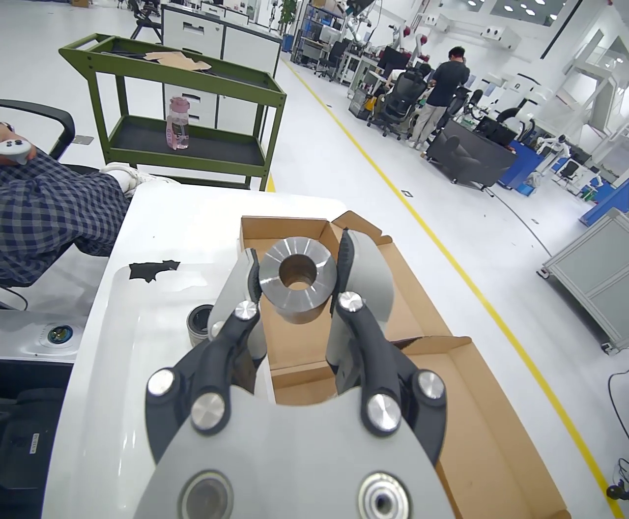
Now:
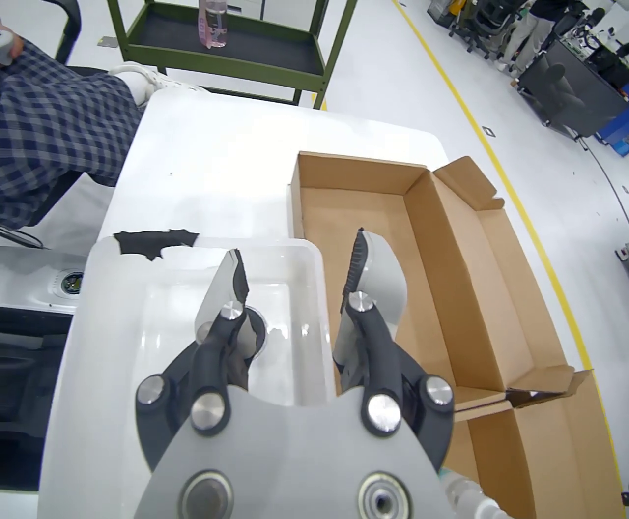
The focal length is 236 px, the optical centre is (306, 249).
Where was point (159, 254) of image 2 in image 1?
[154, 278]
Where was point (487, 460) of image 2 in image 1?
hidden
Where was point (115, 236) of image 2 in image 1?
[129, 265]
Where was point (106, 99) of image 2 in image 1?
[104, 190]
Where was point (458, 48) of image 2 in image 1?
[376, 134]
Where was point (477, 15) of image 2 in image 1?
[386, 109]
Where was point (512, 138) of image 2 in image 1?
[427, 196]
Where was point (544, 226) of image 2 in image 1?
[465, 259]
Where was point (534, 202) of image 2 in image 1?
[453, 242]
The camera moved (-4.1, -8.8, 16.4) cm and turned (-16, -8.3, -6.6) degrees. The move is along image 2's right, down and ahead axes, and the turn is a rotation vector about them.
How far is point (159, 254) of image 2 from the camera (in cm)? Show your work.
In image 1: (154, 278)
Lens distortion: small
With the camera's turn undone = (154, 278) rotated by (16, 8.3, 6.6) degrees = (198, 197)
Parallax in y = 197 - 254 = -57 px
Pixels from centre = 197 - 249 = -52 px
Depth = (focal length * move down - pixels from centre * move ahead) / parallax = (236 * (-8.8) - (-52) * 16.4) / (-57) = (-2076.8 - (-852.8)) / (-57) = -1224 / (-57) = 21.5 cm
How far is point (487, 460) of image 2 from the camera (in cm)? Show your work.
In image 1: hidden, so can't triangulate
Depth ≈ 24.4 cm
